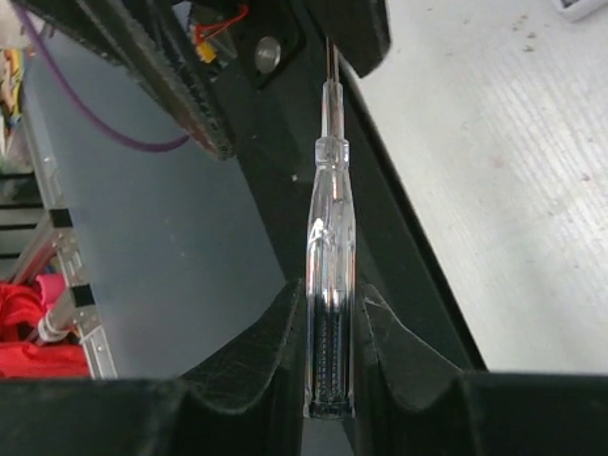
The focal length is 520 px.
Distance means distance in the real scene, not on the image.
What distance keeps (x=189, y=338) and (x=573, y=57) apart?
45.2cm

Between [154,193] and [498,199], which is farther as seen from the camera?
[154,193]

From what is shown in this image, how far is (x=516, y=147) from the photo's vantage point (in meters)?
0.30

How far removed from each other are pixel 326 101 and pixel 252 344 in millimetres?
68

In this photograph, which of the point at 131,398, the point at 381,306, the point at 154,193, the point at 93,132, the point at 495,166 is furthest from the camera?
the point at 93,132

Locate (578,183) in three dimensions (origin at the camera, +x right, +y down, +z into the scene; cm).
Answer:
(15.1, -2.5, 27.3)

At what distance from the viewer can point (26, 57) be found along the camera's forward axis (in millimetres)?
830

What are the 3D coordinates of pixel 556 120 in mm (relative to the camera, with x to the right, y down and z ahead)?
(141, -60, 280)

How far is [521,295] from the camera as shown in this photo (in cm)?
30.1

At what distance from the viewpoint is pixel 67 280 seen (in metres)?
0.77

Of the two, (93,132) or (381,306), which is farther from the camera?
(93,132)

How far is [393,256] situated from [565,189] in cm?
12.7

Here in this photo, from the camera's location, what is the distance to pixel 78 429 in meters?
0.03

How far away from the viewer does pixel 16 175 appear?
6.961ft

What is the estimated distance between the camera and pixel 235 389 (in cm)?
7.3

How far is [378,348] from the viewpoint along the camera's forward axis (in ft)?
0.30

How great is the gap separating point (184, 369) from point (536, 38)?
1.559 ft

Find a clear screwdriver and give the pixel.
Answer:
(327,218)
